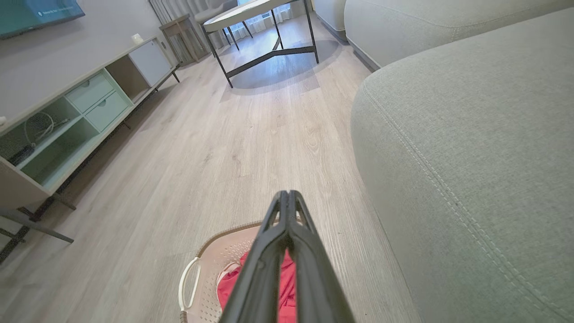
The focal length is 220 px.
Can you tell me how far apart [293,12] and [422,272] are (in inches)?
147.13

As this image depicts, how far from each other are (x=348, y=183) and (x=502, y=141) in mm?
471

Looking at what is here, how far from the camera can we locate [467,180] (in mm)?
239

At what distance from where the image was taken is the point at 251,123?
1.237m

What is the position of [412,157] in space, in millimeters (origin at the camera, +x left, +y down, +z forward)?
(-174, -4, 303)

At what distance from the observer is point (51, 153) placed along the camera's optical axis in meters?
1.361

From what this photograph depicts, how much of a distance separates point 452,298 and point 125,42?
142.45 inches

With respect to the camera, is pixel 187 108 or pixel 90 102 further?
pixel 187 108

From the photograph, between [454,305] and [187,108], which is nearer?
[454,305]

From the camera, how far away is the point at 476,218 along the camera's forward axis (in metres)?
0.218

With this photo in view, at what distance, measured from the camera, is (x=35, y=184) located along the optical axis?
1.079 metres

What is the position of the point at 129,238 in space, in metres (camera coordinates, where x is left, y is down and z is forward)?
(0.624, 0.311, 0.870)

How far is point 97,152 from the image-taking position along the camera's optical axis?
1.759m

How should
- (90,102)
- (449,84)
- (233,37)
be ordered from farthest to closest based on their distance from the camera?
(233,37) → (90,102) → (449,84)

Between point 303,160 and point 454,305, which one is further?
point 303,160

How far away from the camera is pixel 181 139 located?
138.5 cm

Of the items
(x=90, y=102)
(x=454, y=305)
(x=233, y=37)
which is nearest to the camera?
(x=454, y=305)

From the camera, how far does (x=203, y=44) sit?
3.296 m

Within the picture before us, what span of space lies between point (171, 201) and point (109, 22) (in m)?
2.845

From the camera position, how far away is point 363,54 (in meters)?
1.208

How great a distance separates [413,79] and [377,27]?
27.29 inches

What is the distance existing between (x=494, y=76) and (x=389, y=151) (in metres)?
0.178

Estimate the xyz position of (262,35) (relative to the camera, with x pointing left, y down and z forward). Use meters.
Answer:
(0.334, -1.775, 3.110)
